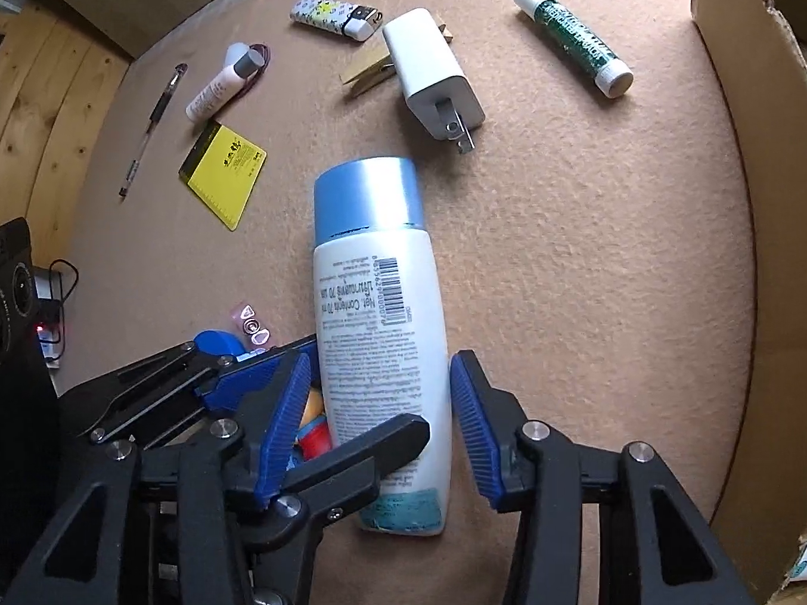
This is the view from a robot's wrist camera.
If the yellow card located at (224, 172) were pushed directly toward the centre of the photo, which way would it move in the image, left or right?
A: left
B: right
B

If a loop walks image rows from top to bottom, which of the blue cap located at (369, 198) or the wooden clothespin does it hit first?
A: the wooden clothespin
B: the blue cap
A

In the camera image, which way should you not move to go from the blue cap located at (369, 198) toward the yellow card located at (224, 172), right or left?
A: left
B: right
B

